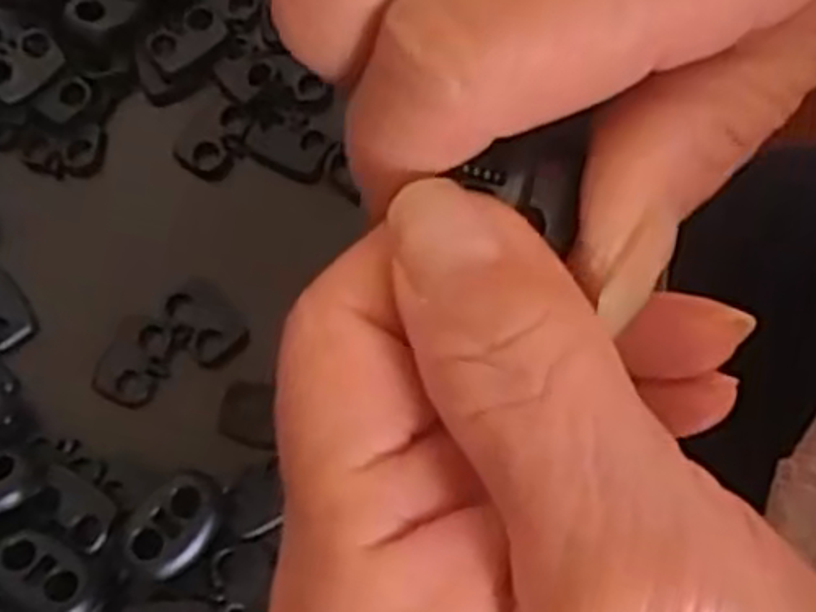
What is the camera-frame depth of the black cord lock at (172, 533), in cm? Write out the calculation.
Edges: (132, 567), (214, 486)
Physical size across the line of sight ≈ 2.1 cm
Size in pixels = sqrt((214 - 132)^2 + (567 - 486)^2) = 115 px
Focal length ≈ 1060 px
Depth = focal length * physical size / size in pixels = 1060 * 2.1 / 115 = 19.4 cm
